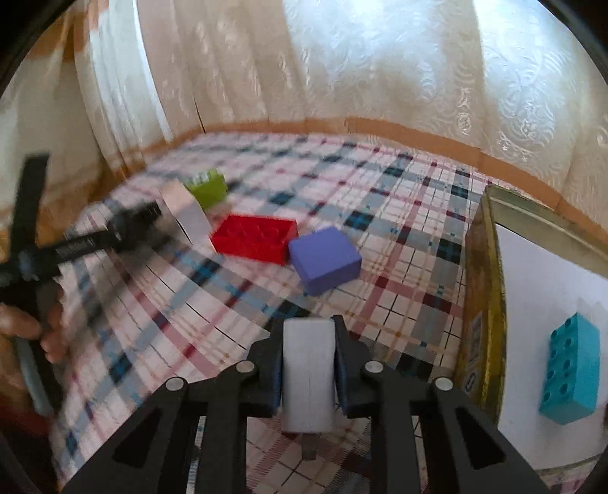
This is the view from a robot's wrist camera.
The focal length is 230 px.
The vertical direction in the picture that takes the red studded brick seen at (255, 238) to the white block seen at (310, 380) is down.
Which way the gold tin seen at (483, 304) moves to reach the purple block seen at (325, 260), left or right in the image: left.
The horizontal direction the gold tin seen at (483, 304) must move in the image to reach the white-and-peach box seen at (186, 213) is left.
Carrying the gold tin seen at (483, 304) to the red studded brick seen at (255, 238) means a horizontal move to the left in the frame.
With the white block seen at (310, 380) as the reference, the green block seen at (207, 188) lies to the left in the picture.
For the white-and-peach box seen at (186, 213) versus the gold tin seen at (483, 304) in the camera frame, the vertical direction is up.
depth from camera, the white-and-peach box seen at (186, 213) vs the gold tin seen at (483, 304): farther
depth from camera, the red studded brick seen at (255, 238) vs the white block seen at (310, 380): farther
